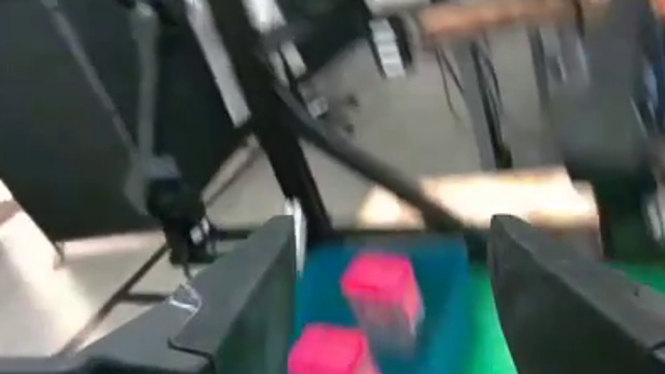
Say the depth of the point at (92, 7). [centimetres] Roughly is fine. Answer in JSON. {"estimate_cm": 243}
Under 30 cm from the camera, the point at (632, 29)? Answer in JSON. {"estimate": false}
Which lies at a shorter distance from the camera: the point at (423, 119) or the point at (503, 342)? Answer in JSON. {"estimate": "point at (503, 342)"}
